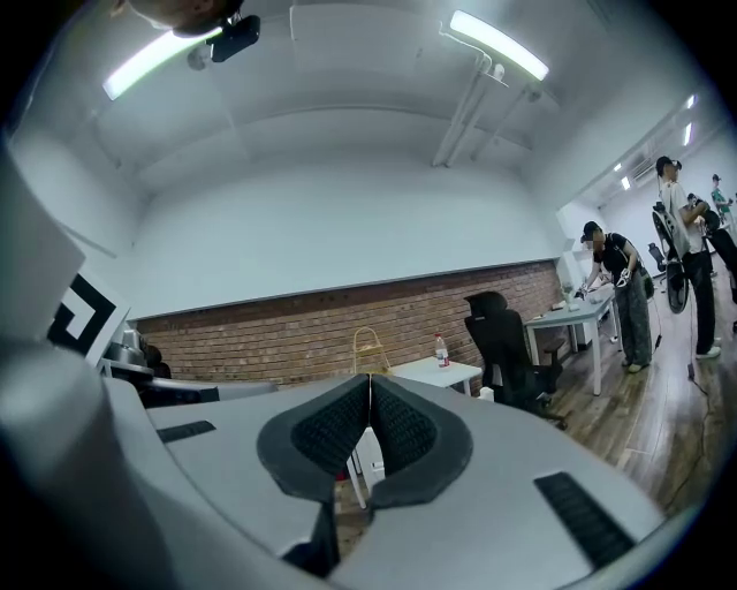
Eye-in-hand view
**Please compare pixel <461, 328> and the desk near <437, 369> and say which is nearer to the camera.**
Pretty sure it's the desk near <437, 369>.

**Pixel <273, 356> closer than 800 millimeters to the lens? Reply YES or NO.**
NO

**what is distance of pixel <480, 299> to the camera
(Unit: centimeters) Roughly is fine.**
Depth: 107 centimeters.

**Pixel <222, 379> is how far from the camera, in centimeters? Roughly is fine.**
111 centimeters, roughly.

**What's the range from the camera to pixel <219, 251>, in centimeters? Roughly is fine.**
I'd estimate 122 centimeters.

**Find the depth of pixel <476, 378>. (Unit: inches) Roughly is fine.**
Depth: 52 inches.

